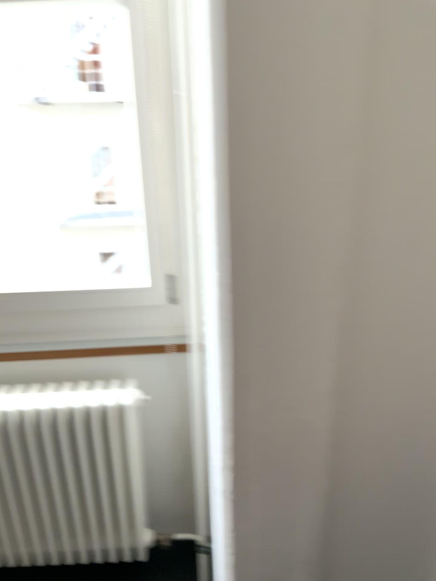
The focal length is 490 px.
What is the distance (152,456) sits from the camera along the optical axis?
63.7 inches

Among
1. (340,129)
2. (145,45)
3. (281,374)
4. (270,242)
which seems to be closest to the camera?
(340,129)

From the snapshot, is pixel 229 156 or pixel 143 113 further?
pixel 143 113

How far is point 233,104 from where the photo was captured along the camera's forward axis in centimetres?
73

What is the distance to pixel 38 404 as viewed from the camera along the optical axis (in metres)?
1.37

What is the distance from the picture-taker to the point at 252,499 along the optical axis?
1.00 metres

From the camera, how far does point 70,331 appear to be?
4.79ft

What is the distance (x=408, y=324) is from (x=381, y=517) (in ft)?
1.53

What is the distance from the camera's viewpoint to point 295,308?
856 millimetres

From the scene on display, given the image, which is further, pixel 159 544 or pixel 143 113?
pixel 159 544

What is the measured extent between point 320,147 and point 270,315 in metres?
0.29

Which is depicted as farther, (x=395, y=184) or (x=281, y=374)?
(x=281, y=374)

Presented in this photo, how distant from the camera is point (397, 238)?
846mm

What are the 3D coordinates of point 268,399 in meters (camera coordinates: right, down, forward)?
(0.10, 0.22, 0.92)

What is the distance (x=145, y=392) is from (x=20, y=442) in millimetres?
379

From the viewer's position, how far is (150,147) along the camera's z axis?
4.22 feet

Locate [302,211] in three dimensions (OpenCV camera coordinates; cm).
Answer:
(14, -12, 80)

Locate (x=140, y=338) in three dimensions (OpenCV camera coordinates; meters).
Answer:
(-0.23, 0.16, 1.48)

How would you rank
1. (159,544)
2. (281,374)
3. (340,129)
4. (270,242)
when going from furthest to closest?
1. (159,544)
2. (281,374)
3. (270,242)
4. (340,129)

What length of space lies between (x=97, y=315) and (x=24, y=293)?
0.71 ft

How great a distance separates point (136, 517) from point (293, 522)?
70cm

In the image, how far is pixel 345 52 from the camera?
2.35 ft

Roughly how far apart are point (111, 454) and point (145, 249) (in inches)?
23.8
